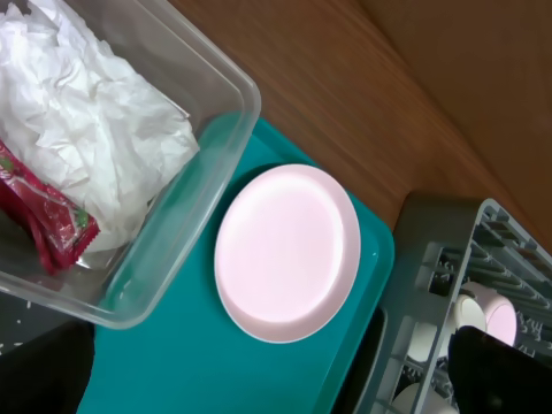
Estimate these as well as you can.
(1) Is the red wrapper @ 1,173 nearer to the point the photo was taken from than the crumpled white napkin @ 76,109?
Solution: Yes.
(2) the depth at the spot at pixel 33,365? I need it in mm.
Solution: 72 mm.
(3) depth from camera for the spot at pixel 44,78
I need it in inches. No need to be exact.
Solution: 10 in.
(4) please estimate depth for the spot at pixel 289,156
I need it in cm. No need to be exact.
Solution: 40 cm.
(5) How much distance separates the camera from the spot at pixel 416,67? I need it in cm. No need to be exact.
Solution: 51 cm.
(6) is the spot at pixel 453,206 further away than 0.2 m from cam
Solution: Yes.
